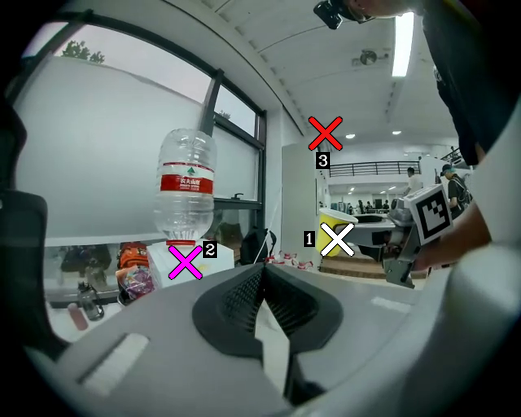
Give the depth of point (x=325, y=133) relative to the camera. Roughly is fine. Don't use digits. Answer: two hundred nineteen centimetres
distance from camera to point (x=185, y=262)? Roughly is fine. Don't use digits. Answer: thirty-one centimetres
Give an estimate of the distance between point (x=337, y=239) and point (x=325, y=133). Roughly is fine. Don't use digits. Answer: two hundred eighty-four centimetres
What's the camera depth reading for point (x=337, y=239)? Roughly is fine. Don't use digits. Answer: nineteen centimetres
